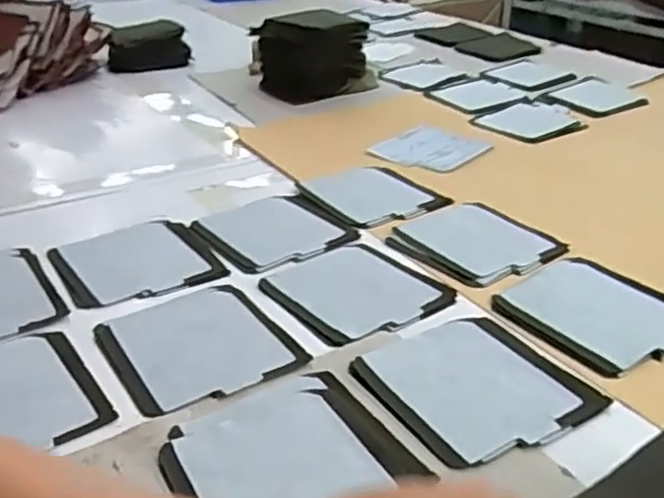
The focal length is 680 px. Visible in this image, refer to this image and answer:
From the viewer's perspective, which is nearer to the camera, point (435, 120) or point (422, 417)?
point (422, 417)

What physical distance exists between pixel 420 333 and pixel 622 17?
1.945m

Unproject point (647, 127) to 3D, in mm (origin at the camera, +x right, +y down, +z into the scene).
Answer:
(467, -179, 986)

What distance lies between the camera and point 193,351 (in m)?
0.535

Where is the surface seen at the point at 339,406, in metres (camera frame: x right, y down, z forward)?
(0.005, 0.114, 0.491)

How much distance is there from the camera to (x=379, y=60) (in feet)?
4.152

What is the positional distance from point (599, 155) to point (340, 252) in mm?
472

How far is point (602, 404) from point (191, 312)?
0.339 m

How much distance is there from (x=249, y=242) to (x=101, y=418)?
0.271 metres

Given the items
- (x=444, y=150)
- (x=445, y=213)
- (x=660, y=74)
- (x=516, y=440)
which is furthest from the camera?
(x=660, y=74)

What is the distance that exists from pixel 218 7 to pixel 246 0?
10.6 centimetres

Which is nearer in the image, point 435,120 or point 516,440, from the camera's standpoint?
point 516,440

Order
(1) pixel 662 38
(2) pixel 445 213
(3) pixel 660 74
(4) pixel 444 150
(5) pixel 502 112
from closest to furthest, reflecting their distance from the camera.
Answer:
(2) pixel 445 213, (4) pixel 444 150, (5) pixel 502 112, (3) pixel 660 74, (1) pixel 662 38

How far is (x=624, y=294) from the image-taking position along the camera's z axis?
59.8 centimetres

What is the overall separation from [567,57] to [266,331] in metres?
0.931

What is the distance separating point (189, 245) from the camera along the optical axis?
0.697 metres

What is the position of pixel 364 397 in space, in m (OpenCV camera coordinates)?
(0.024, 0.109, 0.498)

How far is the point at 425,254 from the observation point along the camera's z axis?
67.5 centimetres

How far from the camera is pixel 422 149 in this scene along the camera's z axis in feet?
3.071

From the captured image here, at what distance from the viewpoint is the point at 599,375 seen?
512mm

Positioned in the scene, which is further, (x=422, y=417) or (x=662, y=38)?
(x=662, y=38)

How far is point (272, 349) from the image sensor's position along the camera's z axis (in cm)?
53.7

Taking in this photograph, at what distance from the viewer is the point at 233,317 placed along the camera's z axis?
583 millimetres
